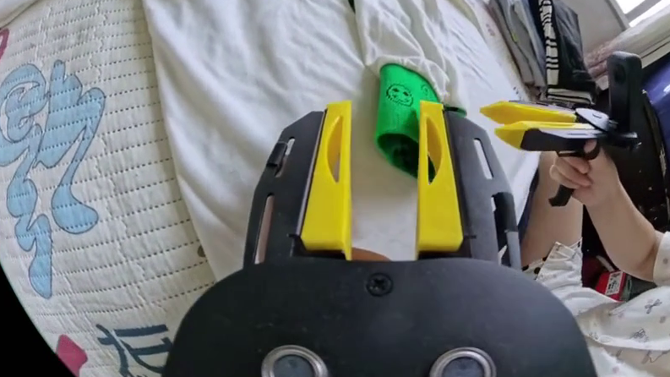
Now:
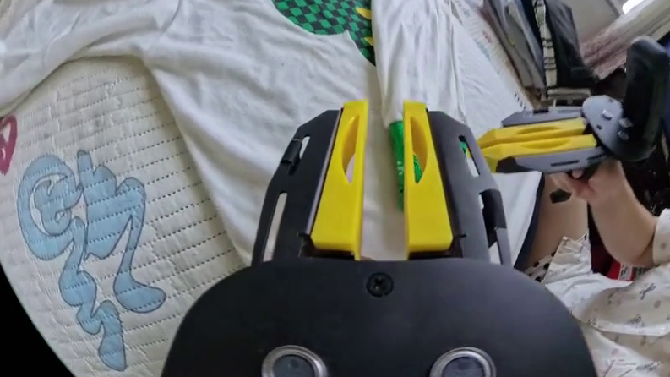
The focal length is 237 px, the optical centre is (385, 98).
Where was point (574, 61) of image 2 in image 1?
[577, 64]
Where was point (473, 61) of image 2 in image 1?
[473, 45]
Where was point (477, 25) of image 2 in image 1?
[481, 17]
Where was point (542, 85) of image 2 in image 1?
[543, 84]
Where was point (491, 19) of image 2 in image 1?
[496, 15]
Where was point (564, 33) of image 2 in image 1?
[569, 35]
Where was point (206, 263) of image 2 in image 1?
[146, 188]
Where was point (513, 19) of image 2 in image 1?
[518, 18]
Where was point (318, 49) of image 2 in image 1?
out of view
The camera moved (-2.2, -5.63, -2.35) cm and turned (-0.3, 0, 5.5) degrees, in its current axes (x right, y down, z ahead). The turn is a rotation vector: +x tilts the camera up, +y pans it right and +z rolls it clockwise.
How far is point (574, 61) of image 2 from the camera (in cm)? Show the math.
In image 1: (577, 64)
Lens distortion: too large to triangulate
Estimated depth ≈ 74.7 cm
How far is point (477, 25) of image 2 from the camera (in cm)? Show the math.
In image 1: (481, 17)
Lens distortion: too large to triangulate
Estimated depth ≈ 79.8 cm
